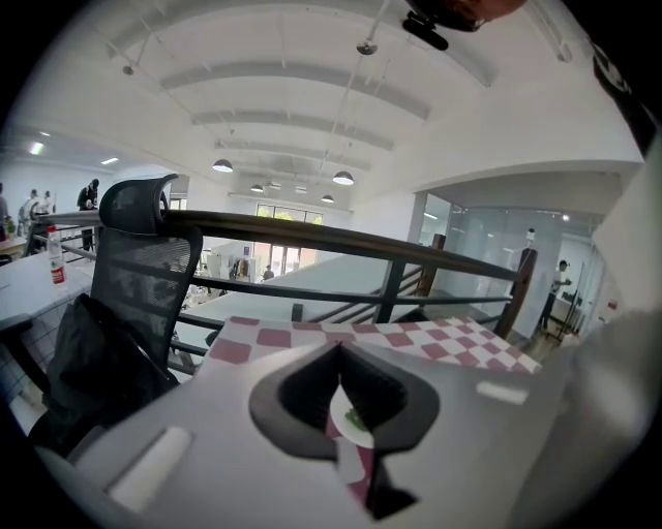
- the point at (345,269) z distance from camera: 1.987 m
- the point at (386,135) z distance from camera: 3.032 m
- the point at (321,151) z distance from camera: 3.992 m
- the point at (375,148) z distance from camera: 3.468 m
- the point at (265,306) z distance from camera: 1.829 m
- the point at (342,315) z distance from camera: 2.153 m
